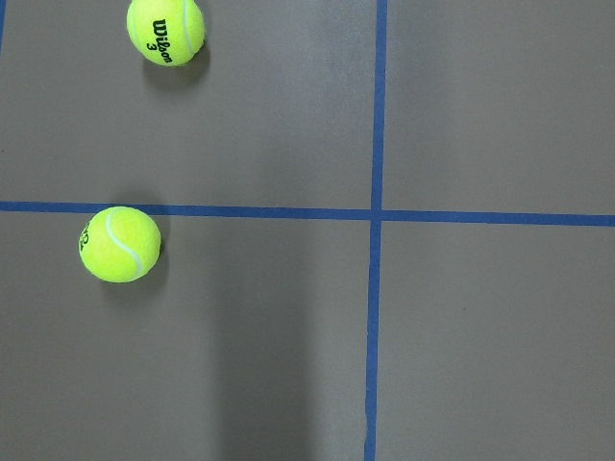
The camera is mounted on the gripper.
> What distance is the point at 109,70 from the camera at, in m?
0.451 m
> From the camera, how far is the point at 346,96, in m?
0.427 m
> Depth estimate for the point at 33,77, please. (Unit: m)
0.458 m
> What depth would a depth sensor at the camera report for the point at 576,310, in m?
0.394 m
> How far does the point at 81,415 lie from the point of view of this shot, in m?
0.424 m
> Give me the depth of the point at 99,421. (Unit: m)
0.422 m
